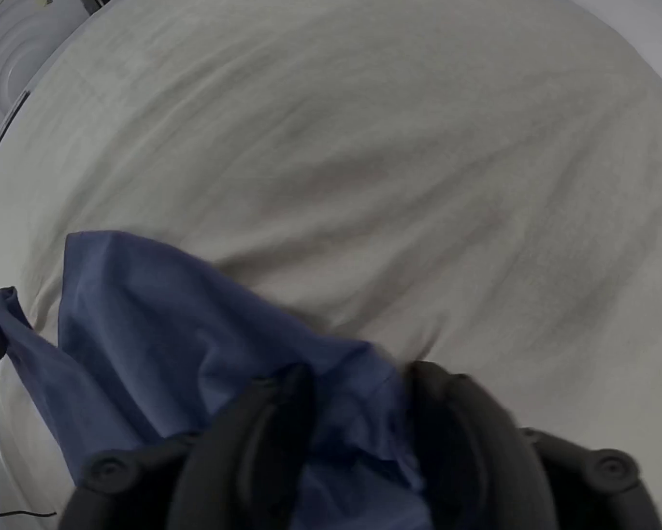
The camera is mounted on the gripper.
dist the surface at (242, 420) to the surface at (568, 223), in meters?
Approximately 0.17 meters.
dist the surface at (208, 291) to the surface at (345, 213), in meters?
Approximately 0.07 meters.
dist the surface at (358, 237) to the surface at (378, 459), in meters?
Approximately 0.09 meters.
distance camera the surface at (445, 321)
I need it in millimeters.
Approximately 102 millimeters.
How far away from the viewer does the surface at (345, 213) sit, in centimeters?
Approximately 11 centimeters.
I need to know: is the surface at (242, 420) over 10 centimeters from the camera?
No.
